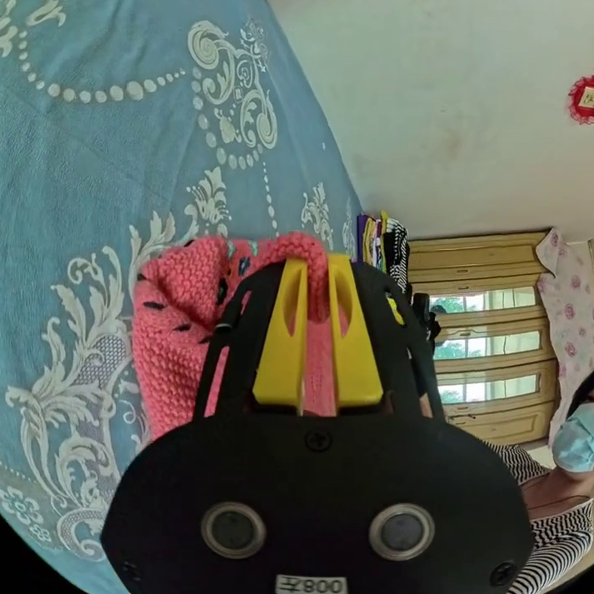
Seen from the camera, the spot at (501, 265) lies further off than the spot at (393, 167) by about 55 cm.
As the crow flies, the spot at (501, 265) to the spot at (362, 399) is 218 cm.
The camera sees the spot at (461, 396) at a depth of 156 cm.
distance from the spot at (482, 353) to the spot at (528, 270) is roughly 81 cm
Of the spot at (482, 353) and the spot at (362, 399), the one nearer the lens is the spot at (362, 399).
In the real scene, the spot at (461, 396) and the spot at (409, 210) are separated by 156 cm, point to point.
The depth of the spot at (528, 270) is 134 cm.
